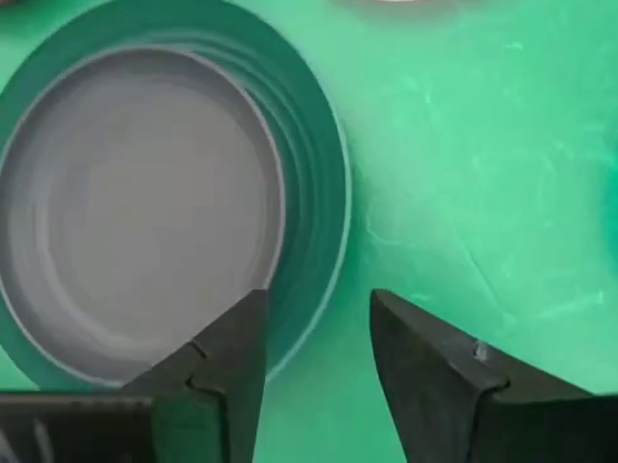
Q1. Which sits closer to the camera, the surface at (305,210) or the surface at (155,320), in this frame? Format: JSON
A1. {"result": "surface at (305,210)"}

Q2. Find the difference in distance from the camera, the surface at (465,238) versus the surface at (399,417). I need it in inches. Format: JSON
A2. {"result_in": 5.1}

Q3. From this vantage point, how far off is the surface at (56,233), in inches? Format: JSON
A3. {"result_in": 10.3}

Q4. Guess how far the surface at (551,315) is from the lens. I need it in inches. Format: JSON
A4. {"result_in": 8.2}

